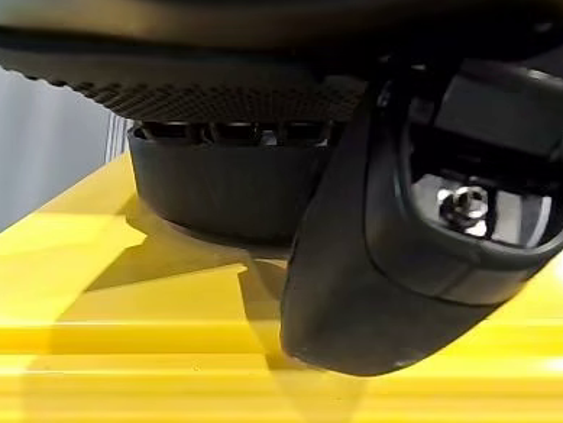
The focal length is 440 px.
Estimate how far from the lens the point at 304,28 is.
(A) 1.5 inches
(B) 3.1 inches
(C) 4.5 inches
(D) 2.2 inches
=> D
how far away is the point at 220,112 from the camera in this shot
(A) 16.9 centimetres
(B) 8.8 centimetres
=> B
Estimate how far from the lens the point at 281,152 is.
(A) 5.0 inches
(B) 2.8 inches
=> A
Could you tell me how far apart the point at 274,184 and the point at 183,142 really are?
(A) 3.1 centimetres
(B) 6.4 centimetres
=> A
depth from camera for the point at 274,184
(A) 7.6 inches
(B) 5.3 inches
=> B
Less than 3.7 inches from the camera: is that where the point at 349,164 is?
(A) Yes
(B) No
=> A
